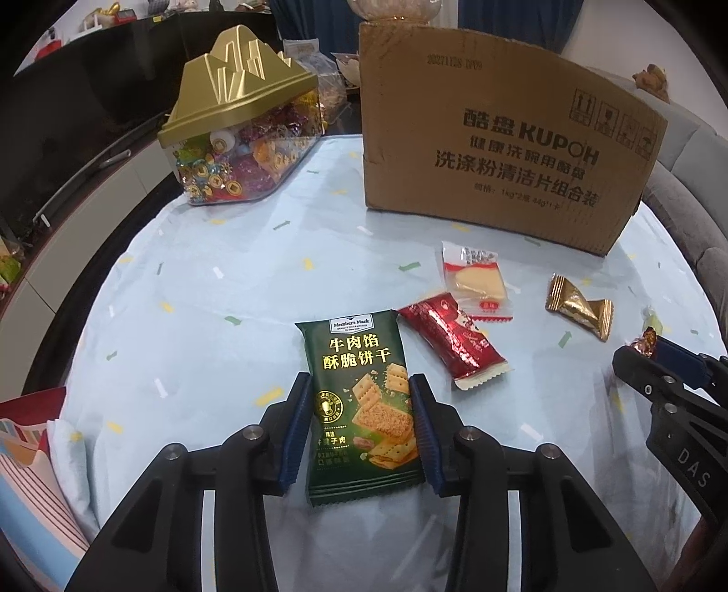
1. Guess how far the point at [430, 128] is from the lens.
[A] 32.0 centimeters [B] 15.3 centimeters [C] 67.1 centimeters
[B] 15.3 centimeters
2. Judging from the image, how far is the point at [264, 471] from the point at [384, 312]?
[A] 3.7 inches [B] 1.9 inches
[A] 3.7 inches
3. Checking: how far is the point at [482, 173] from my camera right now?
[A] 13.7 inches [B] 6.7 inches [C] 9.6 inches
[B] 6.7 inches
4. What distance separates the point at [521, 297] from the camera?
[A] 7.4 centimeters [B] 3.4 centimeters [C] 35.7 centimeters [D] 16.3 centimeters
[D] 16.3 centimeters
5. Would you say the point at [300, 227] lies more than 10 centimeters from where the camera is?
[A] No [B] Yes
[B] Yes
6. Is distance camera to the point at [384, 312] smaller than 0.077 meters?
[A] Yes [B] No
[B] No
